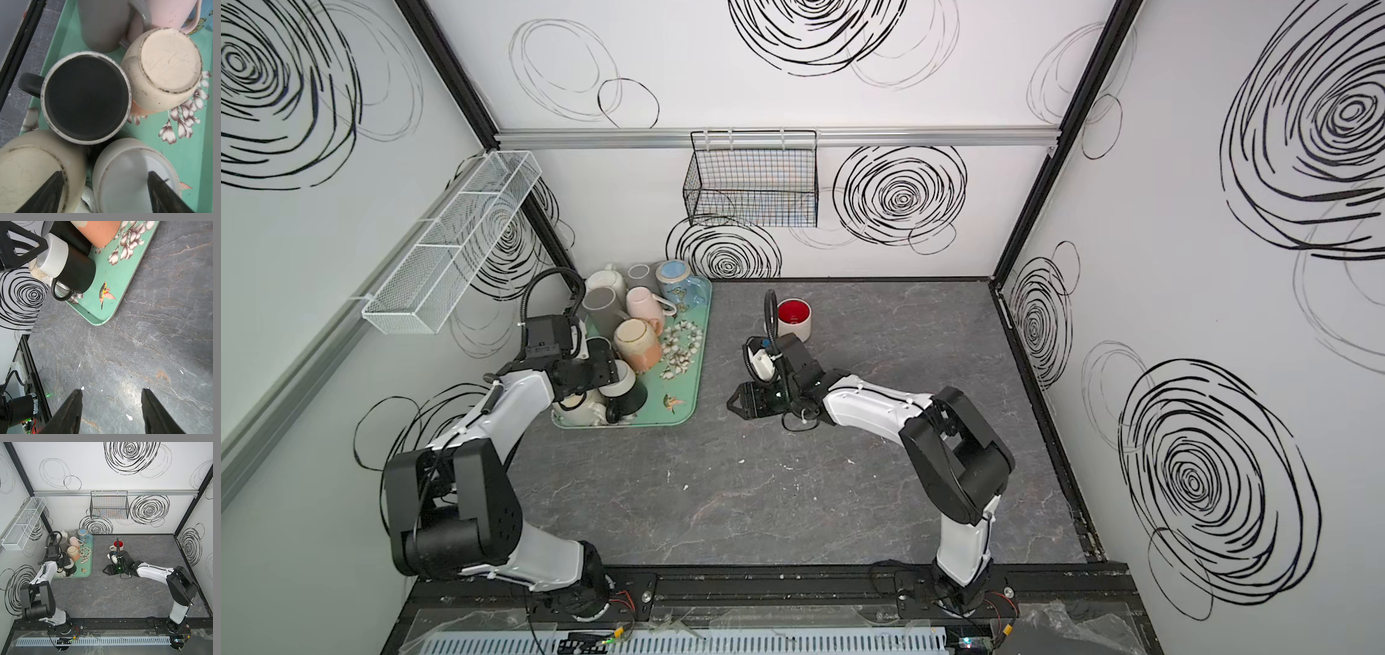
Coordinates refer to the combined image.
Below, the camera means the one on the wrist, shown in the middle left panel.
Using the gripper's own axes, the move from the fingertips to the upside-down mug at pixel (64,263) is 9.0cm to the left, 8.7cm up and 20.5cm forward.
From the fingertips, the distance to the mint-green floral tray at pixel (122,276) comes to 20.2cm.
